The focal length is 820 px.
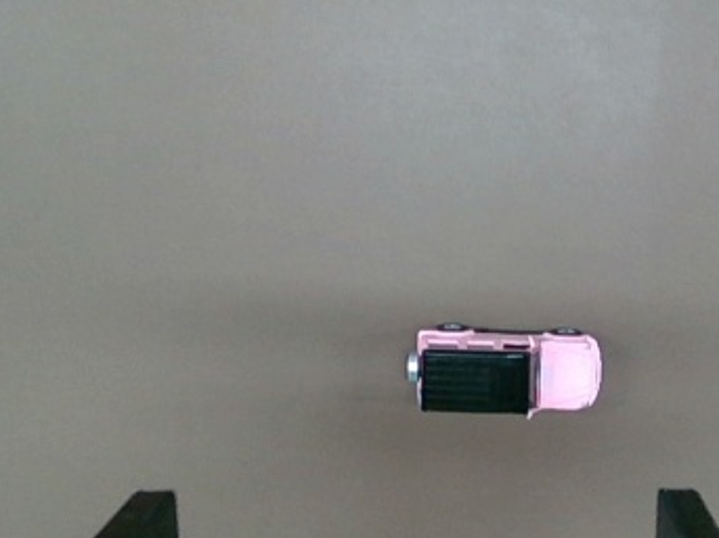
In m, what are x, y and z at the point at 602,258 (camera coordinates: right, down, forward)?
(0.170, -0.007, 0.553)

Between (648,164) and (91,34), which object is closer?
(648,164)

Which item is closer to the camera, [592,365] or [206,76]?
[592,365]

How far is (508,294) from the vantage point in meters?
0.568

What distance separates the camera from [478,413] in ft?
1.755

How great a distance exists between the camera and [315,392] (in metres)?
0.601

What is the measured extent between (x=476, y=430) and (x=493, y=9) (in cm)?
29.7

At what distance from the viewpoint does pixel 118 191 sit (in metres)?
0.602

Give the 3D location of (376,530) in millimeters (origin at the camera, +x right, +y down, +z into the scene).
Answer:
(14, 189, 609)

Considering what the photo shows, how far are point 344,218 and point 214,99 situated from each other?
124mm

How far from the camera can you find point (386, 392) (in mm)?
593

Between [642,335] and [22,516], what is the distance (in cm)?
47.2

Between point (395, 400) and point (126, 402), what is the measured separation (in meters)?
0.195

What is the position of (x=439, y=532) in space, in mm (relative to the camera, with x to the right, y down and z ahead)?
(59, 190, 601)

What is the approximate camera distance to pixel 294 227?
1.920 feet

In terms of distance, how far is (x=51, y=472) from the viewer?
25.23 inches

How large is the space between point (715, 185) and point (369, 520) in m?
0.344

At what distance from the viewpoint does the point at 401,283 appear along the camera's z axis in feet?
1.900

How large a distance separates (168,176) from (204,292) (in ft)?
0.281

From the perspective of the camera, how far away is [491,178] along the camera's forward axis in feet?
1.830

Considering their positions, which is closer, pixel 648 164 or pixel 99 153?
pixel 648 164
